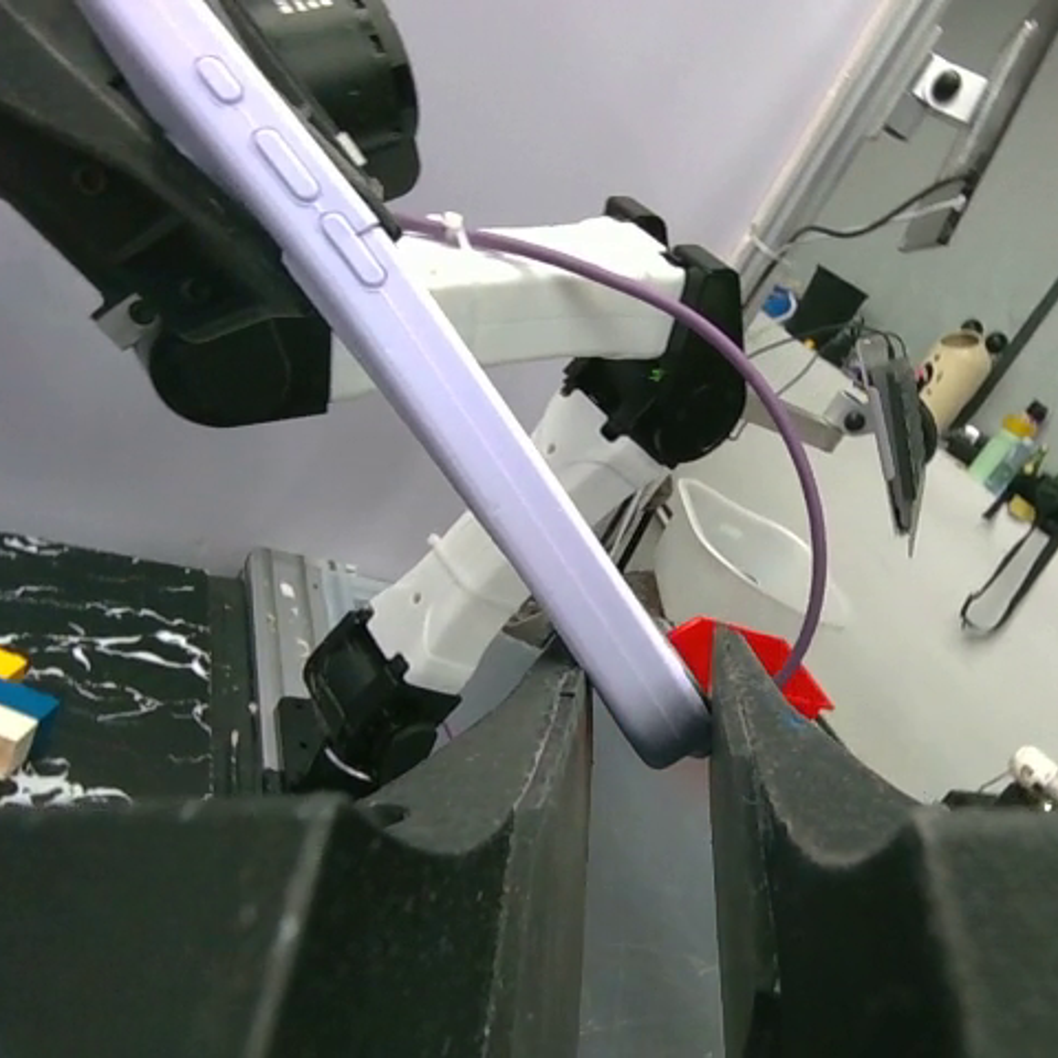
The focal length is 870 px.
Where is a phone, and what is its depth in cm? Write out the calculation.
Pixel: (188, 71)
Edge pixels: (378, 385), (453, 328)
Apparent size = √((453 − 378)² + (385 − 328)²) = 94 px
Actual size ≈ 1.3 cm
Distance = focal length × actual size ÷ apparent size = 870 × 1.3 ÷ 94 = 12.0 cm
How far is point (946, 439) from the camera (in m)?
2.834
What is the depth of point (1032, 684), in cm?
226.2
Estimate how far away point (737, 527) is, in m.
1.509
